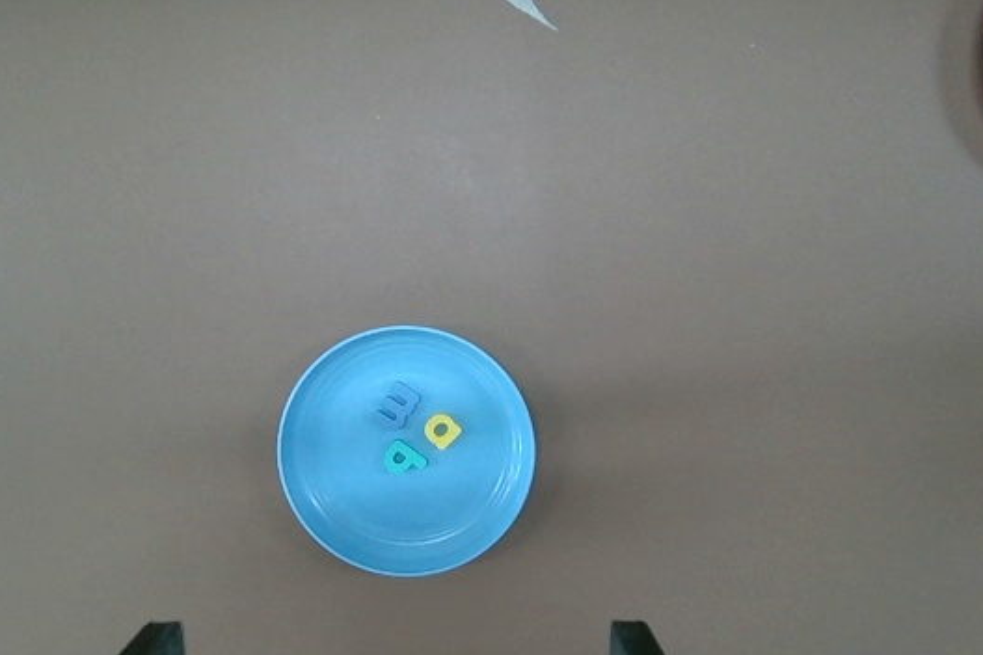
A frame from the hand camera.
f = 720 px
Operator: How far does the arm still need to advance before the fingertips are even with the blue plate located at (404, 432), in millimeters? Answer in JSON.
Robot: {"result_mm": 404}
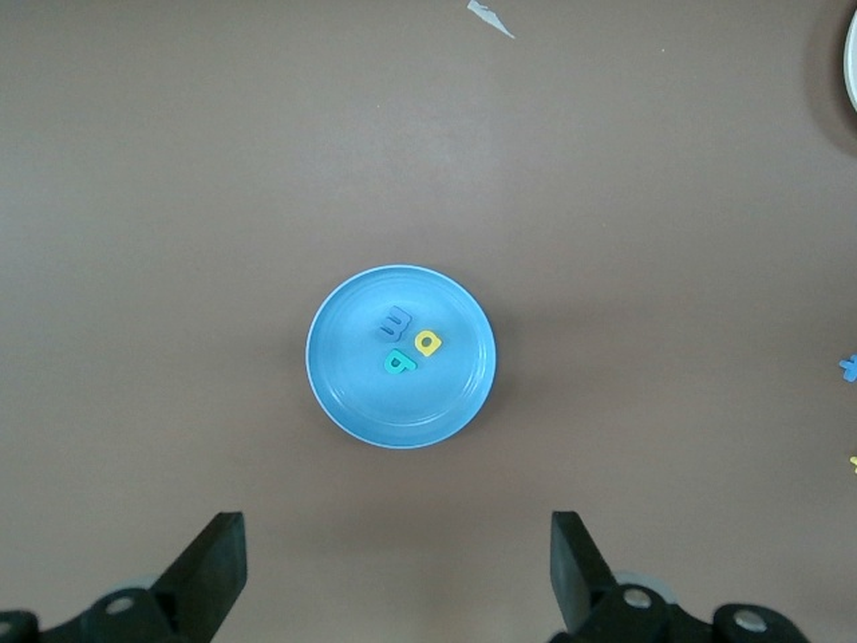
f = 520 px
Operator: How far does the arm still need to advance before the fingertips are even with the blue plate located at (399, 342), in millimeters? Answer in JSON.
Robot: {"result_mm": 394}
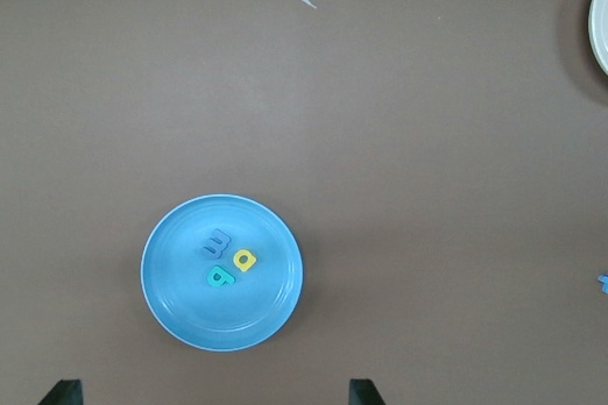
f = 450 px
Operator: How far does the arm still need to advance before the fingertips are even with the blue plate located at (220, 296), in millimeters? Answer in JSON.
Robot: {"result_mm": 403}
